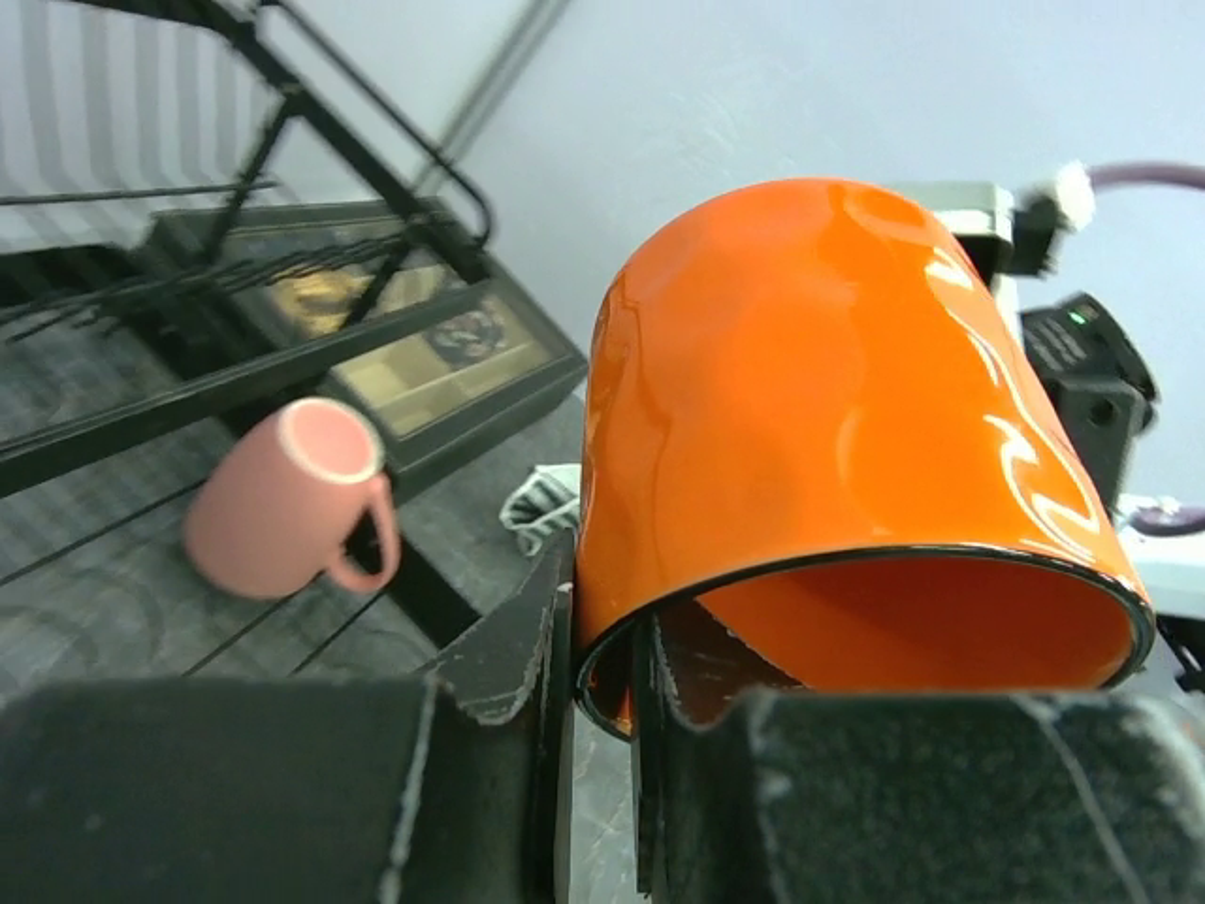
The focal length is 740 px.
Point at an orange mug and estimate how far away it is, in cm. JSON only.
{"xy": [825, 456], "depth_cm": 9.3}
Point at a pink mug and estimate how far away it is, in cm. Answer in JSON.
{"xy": [270, 522], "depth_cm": 38.9}
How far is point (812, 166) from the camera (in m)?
0.76
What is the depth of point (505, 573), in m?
0.62
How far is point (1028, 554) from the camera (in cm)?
8.6
